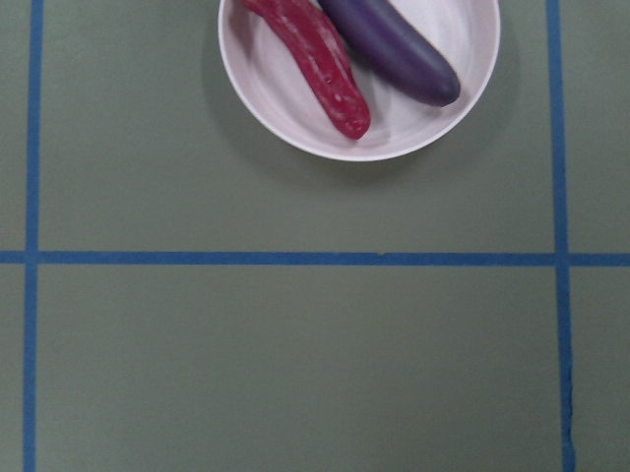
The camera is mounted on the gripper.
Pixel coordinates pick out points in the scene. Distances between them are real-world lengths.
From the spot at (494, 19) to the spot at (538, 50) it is 5.1 centimetres.
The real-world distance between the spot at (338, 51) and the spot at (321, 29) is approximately 1.8 centimetres.
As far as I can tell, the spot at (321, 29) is 31.3 centimetres from the camera.
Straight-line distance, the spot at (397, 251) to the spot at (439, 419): 12.8 centimetres.
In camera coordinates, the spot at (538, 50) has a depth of 34.4 centimetres.
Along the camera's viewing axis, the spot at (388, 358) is 34.0 centimetres out.
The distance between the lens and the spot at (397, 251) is 34.3 centimetres.
